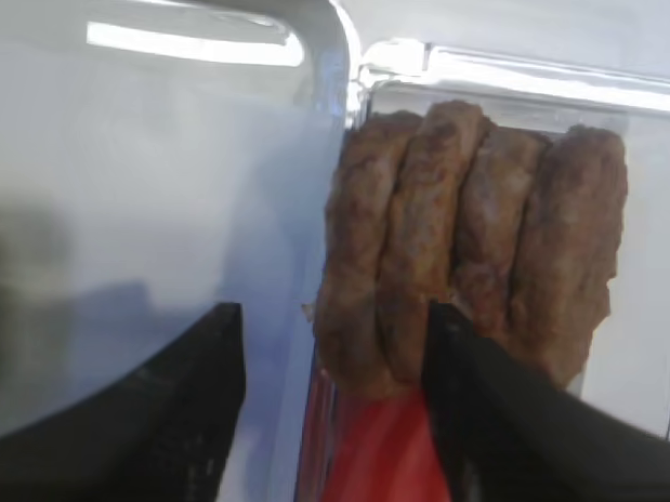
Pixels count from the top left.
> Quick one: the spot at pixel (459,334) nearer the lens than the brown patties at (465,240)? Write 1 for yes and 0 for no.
1
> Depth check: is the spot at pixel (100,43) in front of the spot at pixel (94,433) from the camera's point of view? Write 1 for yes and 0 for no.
0
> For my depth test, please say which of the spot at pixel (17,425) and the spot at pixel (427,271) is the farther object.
The spot at pixel (17,425)
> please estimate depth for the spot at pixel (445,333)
About 10.3 cm
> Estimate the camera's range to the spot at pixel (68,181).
About 18.0 cm
